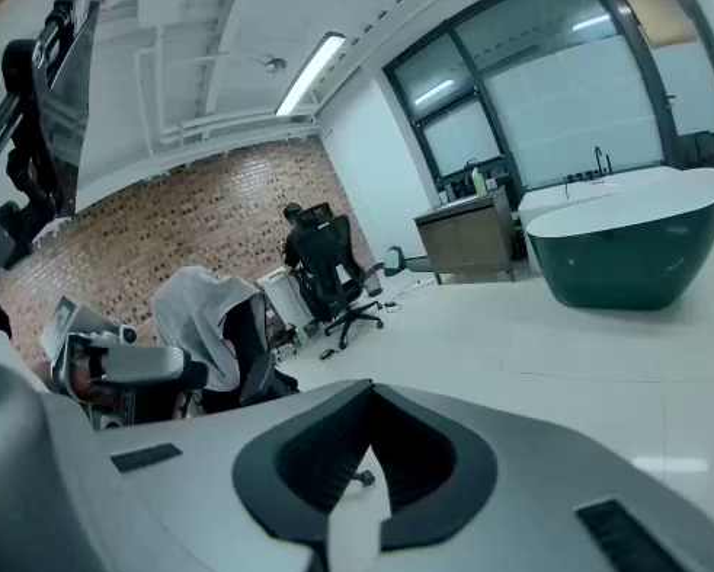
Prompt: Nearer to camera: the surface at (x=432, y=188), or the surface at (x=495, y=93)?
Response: surface at (x=495, y=93)

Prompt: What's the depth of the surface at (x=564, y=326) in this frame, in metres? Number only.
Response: 0.94

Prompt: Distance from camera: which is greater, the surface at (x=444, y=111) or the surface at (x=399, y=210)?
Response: surface at (x=399, y=210)

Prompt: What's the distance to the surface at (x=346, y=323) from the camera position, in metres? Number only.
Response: 2.05

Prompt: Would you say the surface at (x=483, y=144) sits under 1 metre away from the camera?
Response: nope

